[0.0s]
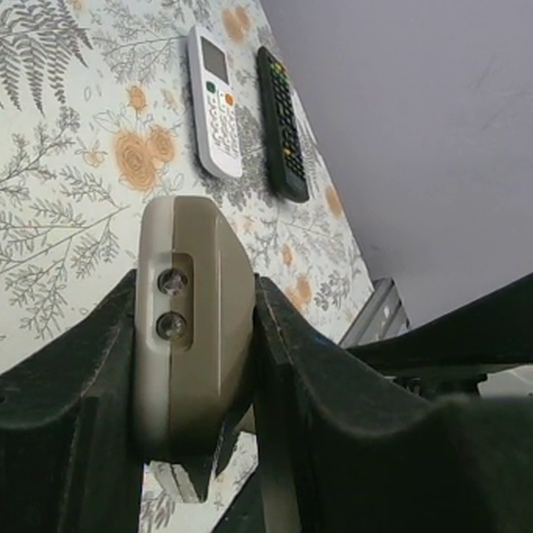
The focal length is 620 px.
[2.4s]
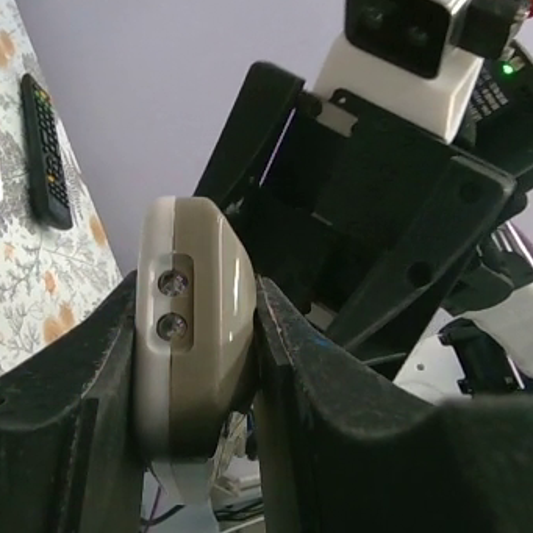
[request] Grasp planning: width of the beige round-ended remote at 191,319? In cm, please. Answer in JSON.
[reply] {"answer_cm": 2.0}
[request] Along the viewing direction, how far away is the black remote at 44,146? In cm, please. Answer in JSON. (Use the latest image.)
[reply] {"answer_cm": 62.8}
